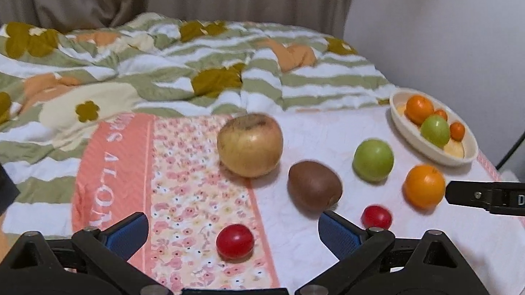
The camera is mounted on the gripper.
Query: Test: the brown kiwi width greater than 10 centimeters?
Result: No.
